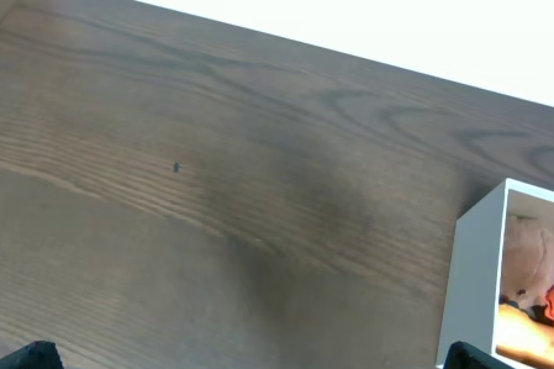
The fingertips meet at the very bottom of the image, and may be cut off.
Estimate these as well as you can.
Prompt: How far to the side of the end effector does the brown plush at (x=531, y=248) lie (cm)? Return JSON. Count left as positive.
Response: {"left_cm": -28.0}

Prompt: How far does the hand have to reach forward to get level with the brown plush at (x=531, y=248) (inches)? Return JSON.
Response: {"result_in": 10.5}

